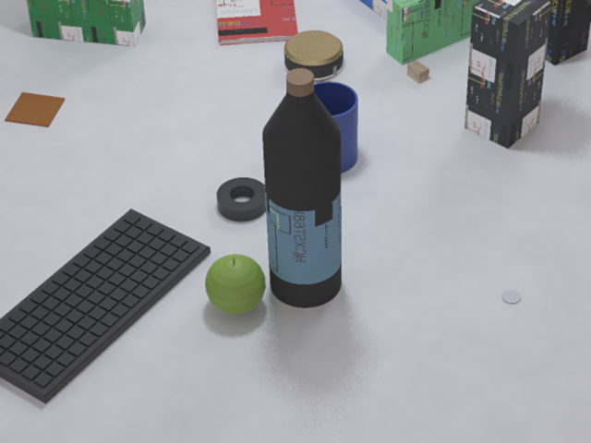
The can at (x=314, y=53) and the box at (x=506, y=67) are 0.3 m apart.
The bottle at (x=303, y=197) and the spot at (x=78, y=317) sit about 0.3 m from each other.
From where the picture was taken, the box at (x=506, y=67) is about 1.9 m away.
